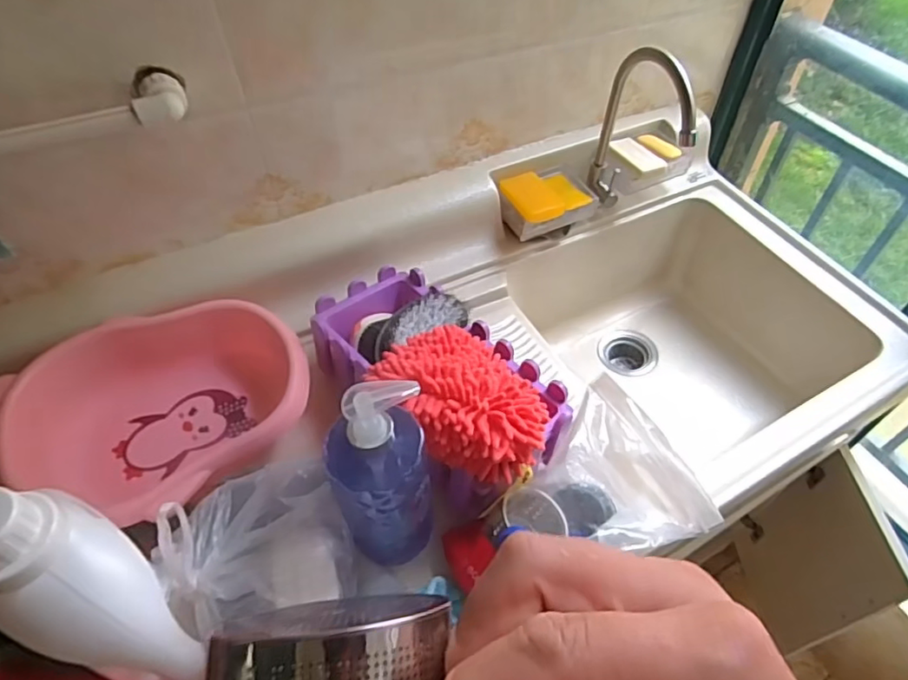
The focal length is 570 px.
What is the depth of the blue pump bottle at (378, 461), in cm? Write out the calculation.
Edge pixels: (367, 381), (388, 567)
Physical size ≈ 16.6 cm
Apparent size = √((388 - 367)² + (567 - 381)²) = 187 px
Depth = focal length · physical size / apparent size = 570 · 16.6 / 187 = 50.6 cm
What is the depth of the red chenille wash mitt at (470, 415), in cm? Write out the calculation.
Edge pixels: (396, 346), (525, 475)
Physical size ≈ 18.7 cm
Apparent size = √((525 - 396)² + (475 - 346)²) = 182 px
Depth = focal length · physical size / apparent size = 570 · 18.7 / 182 = 58.6 cm
